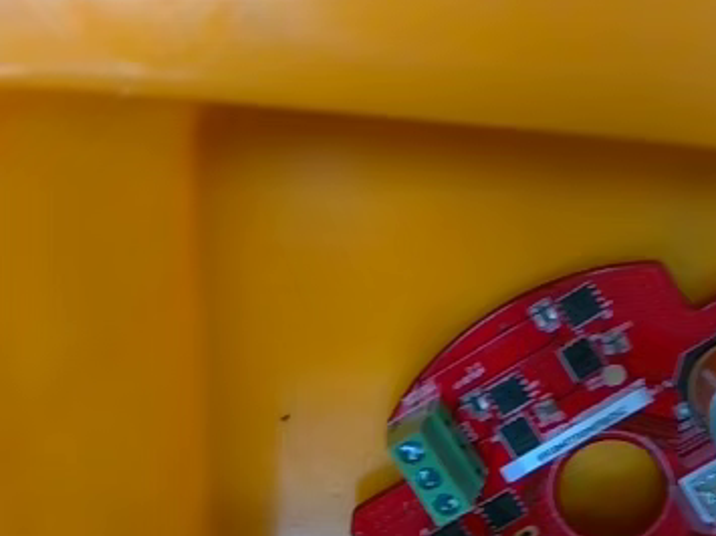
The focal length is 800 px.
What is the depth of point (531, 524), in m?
0.138
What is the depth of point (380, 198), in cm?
12.6
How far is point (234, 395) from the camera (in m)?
0.135
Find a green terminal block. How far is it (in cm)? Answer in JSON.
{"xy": [428, 452], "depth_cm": 12.1}
